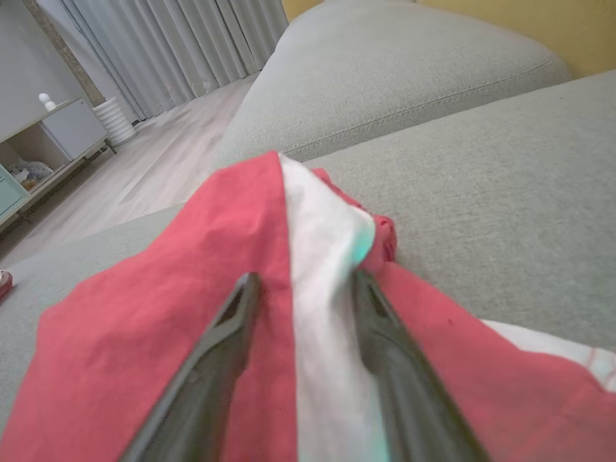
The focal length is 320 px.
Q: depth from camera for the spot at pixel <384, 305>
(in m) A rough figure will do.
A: Roughly 0.09 m.
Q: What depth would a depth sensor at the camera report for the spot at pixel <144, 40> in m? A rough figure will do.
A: Roughly 3.22 m.
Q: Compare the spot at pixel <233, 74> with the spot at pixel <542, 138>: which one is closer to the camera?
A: The spot at pixel <542, 138>.
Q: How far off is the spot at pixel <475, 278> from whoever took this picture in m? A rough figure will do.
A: Roughly 0.13 m.
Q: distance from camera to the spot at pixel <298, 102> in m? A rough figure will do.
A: Roughly 0.53 m.
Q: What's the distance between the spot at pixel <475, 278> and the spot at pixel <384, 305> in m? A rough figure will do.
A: Roughly 0.07 m.
